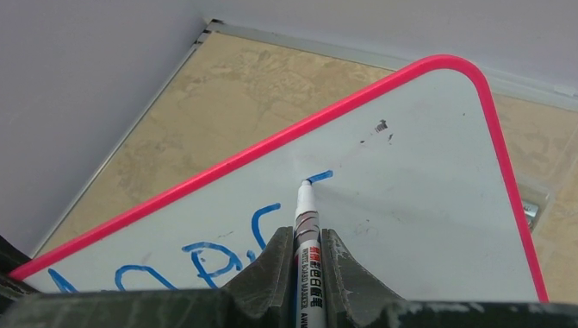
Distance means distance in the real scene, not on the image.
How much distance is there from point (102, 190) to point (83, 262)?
47.2 centimetres

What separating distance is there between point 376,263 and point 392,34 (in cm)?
38.7

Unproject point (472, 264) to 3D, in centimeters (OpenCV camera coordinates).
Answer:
(10.6, 5.8, 20.6)

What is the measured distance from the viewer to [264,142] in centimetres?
18.1

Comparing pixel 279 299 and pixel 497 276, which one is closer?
pixel 279 299

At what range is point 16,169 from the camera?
0.60 meters

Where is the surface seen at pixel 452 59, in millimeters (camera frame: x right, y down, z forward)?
(75, -47, 167)

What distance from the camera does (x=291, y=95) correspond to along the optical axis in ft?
1.85

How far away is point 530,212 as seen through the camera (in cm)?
35.2

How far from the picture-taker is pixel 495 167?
18.5 centimetres

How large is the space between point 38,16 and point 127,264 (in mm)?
528

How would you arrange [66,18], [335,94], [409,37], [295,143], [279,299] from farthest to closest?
[66,18] > [335,94] > [409,37] > [295,143] > [279,299]

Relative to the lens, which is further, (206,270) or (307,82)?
(307,82)

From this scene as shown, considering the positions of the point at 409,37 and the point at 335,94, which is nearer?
the point at 409,37

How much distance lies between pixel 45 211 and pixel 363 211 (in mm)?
647

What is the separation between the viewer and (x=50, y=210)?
66.0 centimetres

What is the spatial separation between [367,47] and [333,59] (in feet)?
0.17

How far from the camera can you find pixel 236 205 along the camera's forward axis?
7.52 inches

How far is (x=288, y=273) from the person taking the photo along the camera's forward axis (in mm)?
96

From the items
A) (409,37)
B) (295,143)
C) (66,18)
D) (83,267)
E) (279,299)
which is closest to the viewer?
(279,299)

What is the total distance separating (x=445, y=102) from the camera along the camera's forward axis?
173 millimetres

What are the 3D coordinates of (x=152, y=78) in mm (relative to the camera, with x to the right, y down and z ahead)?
(-258, -163, 733)

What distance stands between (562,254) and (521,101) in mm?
180
